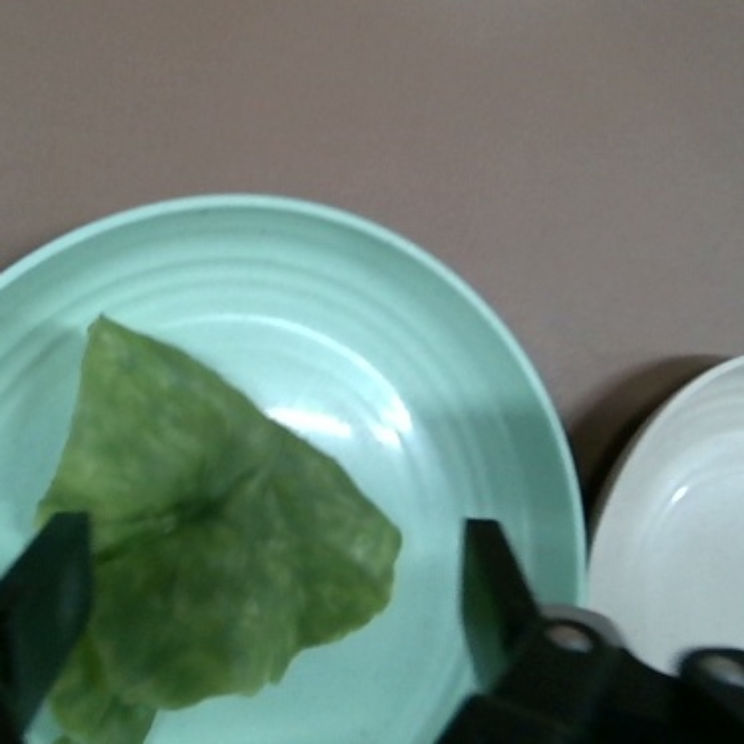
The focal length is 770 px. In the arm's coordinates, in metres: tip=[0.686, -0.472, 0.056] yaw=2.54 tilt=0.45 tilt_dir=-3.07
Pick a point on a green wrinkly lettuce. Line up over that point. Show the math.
Green wrinkly lettuce: at (241, 554)
Going straight down, the gripper lands at: (233, 541)
Offset right in the image: about 0.002 m
Offset up in the image: about -0.003 m
Image right, in the arm's axes = (cos(yaw), sin(yaw)) = (cos(2.54), sin(2.54)) = (-0.824, 0.566)
Image up, in the arm's axes = (-sin(yaw), cos(yaw)) = (-0.566, -0.824)
Move = offset right * image right + offset up * image up = 0.002 * (-0.824, 0.566) + (-0.003) * (-0.566, -0.824) = (0.000, 0.004) m
New position = tip + move = (0.686, -0.472) + (0.000, 0.004) = (0.686, -0.468) m
Distance to move = sqrt(0.000^2 + 0.004^2) = 0.004 m
Lined up before moving (within 0.02 m)? 0.004 < 0.02, so yes
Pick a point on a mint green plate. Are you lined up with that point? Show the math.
Mint green plate: at (329, 317)
Going straight down, the gripper lands at: (233, 541)
Offset right in the image: about 0.031 m
Offset up in the image: about 0.060 m
Image right, in the arm's axes = (cos(yaw), sin(yaw)) = (cos(2.54), sin(2.54)) = (-0.824, 0.566)
Image up, in the arm's axes = (-sin(yaw), cos(yaw)) = (-0.566, -0.824)
Move = offset right * image right + offset up * image up = 0.031 * (-0.824, 0.566) + 0.060 * (-0.566, -0.824) = (-0.060, -0.032) m
New position = tip + move = (0.686, -0.472) + (-0.060, -0.032) = (0.626, -0.504) m
Distance to move = sqrt((-0.060)^2 + (-0.032)^2) = 0.068 m
Lined up (within 0.02 m)? 0.068 >= 0.02, so no
